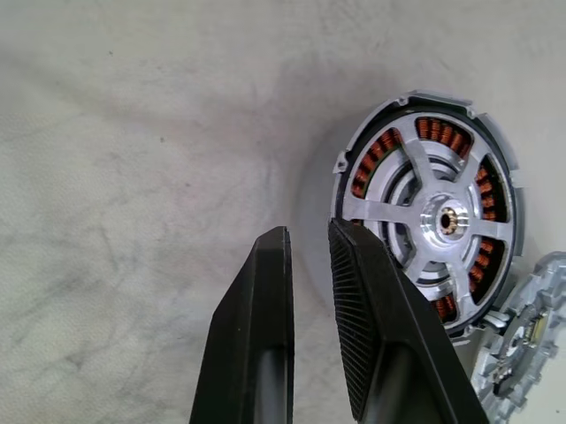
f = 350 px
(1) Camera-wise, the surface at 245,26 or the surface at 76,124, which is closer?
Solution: the surface at 76,124
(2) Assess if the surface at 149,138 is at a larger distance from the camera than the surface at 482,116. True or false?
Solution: false
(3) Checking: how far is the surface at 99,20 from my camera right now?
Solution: around 117 mm
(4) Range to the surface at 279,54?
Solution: around 140 mm
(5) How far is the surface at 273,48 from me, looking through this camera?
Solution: around 139 mm
